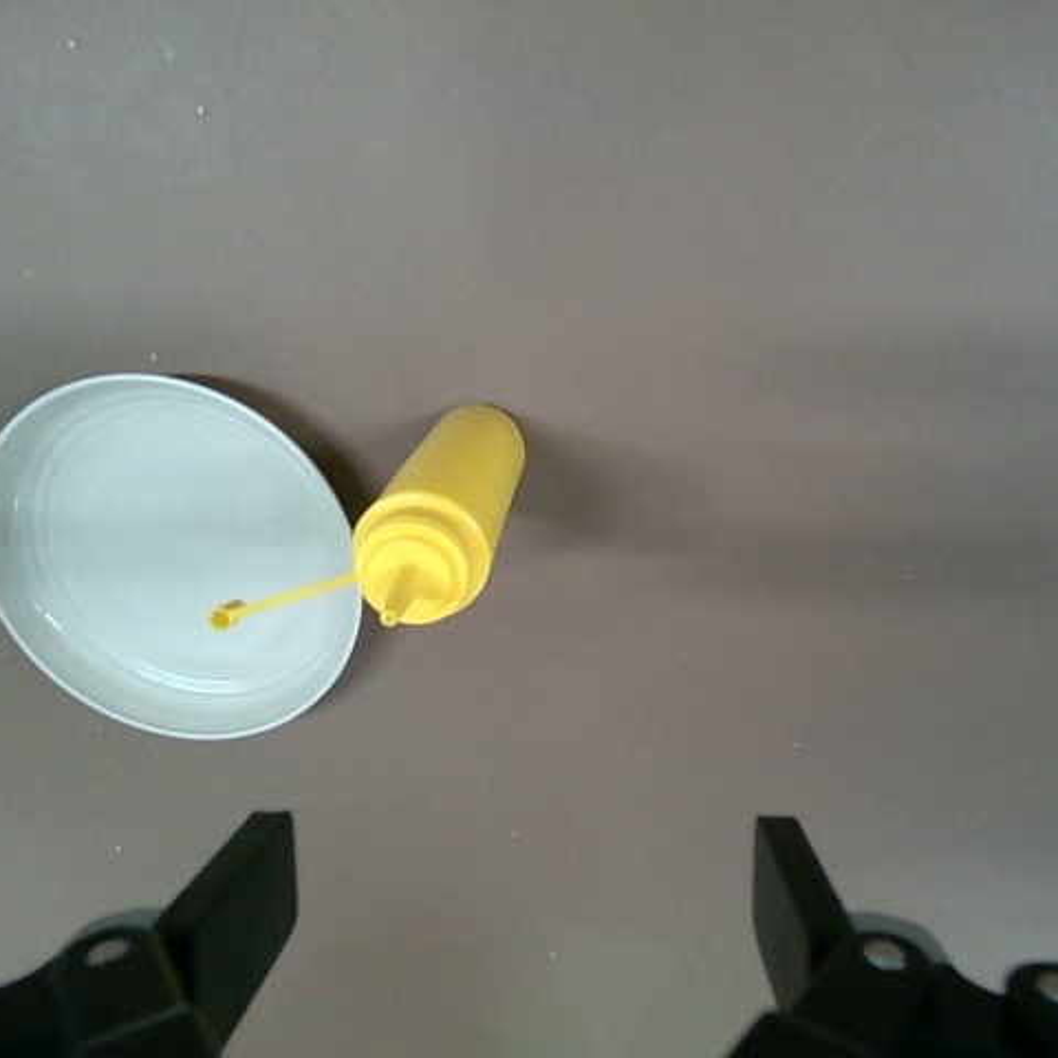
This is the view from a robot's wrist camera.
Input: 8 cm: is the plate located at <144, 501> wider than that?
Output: yes
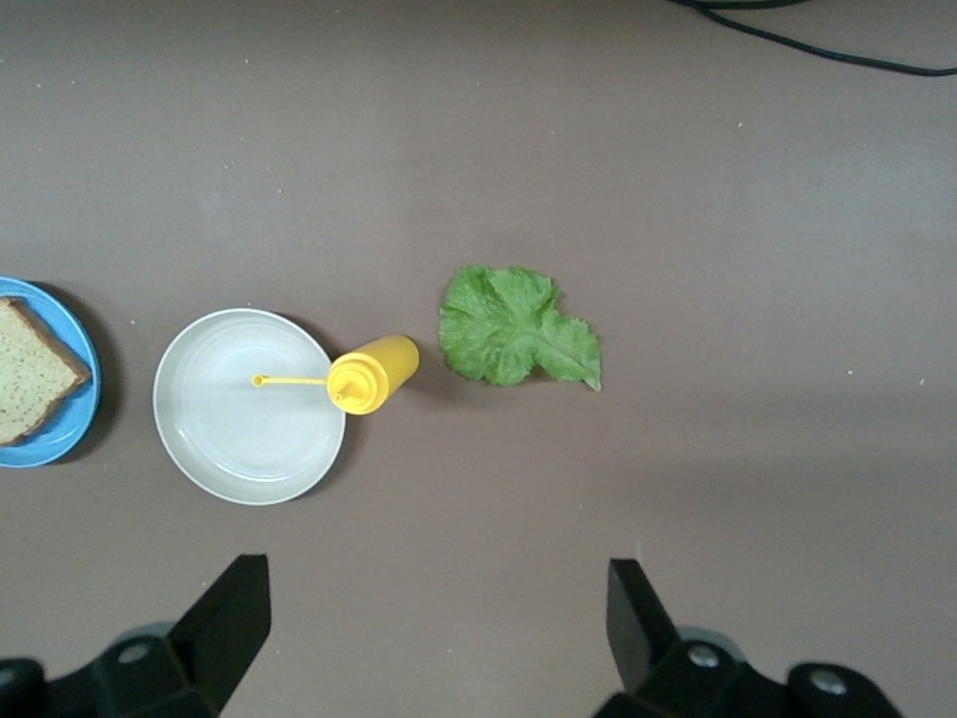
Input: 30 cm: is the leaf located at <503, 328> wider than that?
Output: no
